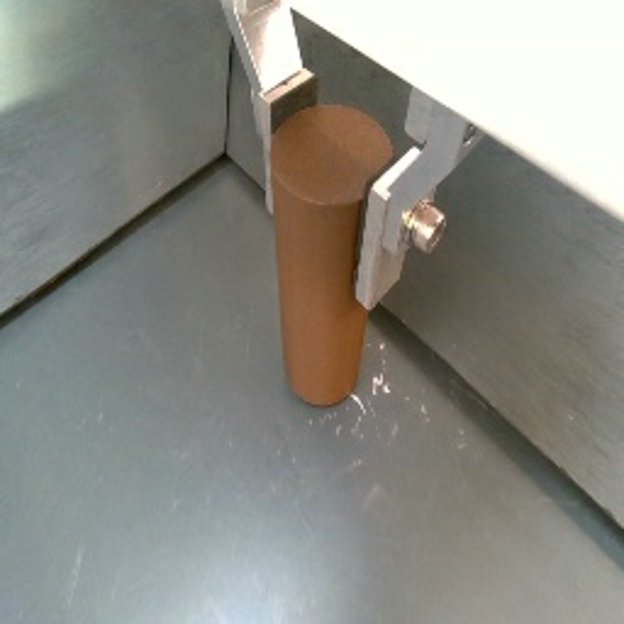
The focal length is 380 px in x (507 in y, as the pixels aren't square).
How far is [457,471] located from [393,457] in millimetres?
30

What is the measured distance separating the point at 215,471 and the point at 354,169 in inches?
5.04

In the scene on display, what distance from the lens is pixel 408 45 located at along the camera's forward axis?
7.9cm

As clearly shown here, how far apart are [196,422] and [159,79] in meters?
0.19

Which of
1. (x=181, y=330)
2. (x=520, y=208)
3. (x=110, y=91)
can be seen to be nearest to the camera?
(x=520, y=208)

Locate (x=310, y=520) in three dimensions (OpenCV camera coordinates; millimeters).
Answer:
(3, 71, 174)

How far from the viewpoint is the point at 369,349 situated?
21.5cm

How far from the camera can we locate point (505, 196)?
18.1 centimetres

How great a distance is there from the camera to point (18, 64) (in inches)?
9.01

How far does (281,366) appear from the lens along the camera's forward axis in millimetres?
213

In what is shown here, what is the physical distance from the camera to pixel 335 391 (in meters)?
0.18

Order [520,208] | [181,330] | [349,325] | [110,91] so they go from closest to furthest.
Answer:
[349,325], [520,208], [181,330], [110,91]

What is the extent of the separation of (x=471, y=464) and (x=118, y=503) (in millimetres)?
170

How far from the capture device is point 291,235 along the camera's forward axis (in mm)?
128

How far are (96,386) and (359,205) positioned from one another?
0.570ft

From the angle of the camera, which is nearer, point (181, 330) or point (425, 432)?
point (425, 432)

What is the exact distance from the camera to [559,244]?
0.552 ft

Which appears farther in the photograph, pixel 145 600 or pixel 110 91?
pixel 110 91

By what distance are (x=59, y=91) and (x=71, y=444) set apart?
16.6 cm

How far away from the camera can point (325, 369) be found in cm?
17.3

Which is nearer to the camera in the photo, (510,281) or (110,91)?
(510,281)

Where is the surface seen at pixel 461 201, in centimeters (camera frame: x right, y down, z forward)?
(7.9, -4.3, 19.2)

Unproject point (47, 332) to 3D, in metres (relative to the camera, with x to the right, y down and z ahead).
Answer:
(-0.159, 0.008, 0.233)
